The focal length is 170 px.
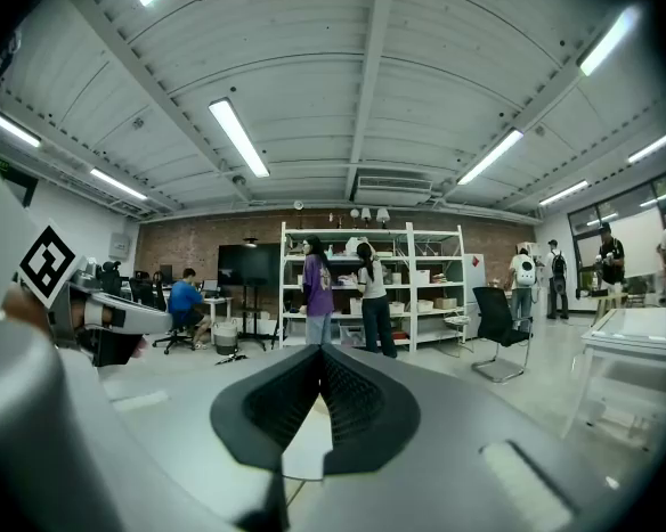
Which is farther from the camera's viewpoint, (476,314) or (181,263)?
(181,263)

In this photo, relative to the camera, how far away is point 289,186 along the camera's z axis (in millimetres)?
2878

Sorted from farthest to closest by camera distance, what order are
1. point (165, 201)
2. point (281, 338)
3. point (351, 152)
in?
point (165, 201), point (281, 338), point (351, 152)

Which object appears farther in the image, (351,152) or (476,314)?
(476,314)

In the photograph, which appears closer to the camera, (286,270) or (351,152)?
(351,152)

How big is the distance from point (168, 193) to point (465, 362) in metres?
5.78

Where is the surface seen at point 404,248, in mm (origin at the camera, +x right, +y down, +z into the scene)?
(1285, -302, 2994)

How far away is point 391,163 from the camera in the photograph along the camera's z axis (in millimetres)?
2275

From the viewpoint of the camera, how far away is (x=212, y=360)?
68.85 inches

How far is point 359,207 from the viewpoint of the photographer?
3033 millimetres

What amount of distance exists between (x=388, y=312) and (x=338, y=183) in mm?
2261

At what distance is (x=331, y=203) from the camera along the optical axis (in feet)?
9.83

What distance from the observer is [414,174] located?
2.55 meters

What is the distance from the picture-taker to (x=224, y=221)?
3056 millimetres

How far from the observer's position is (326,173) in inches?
101.33

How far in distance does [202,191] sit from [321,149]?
8.322 ft

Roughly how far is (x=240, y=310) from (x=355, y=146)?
280.9cm

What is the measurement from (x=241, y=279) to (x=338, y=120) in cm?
260.1

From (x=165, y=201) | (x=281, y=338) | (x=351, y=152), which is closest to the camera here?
(x=351, y=152)

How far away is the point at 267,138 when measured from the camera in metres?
1.75

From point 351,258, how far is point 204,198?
3.30m

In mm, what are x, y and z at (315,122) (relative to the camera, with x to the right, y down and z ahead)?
(-180, -1621, 1588)

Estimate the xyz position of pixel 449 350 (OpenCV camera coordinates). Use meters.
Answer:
(1.720, 1.243, 2.156)
